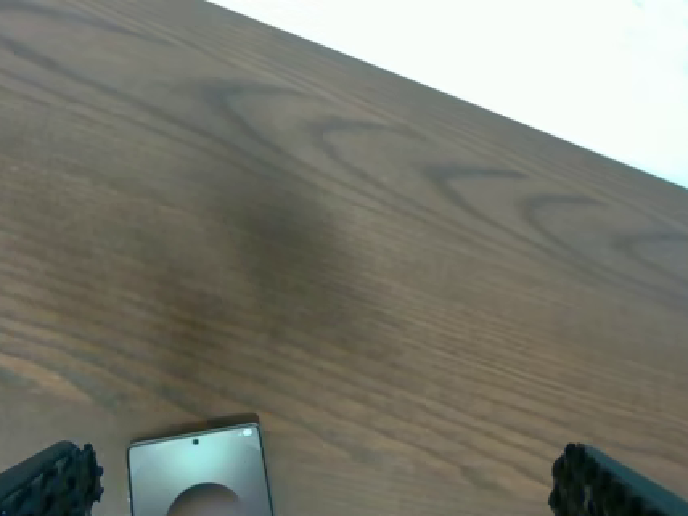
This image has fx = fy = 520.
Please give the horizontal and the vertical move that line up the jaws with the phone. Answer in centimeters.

Shift 7.1 cm to the left and 15.4 cm down.

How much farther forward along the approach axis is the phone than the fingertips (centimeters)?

The phone: 14.3 cm.

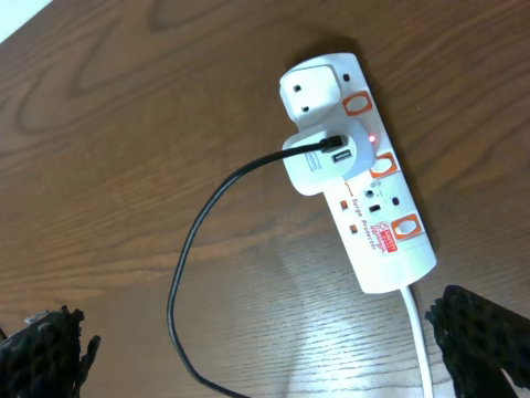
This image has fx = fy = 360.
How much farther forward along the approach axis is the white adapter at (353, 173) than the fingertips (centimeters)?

The white adapter at (353, 173): 18.5 cm.

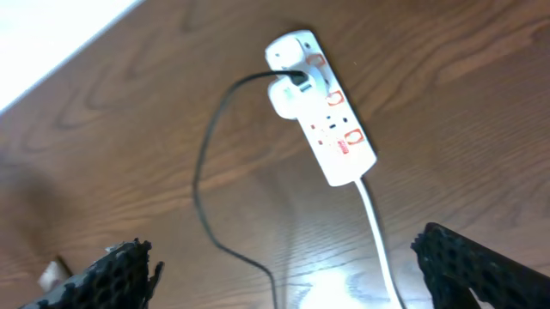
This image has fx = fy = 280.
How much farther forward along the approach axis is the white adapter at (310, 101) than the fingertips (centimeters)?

The white adapter at (310, 101): 25.1 cm.

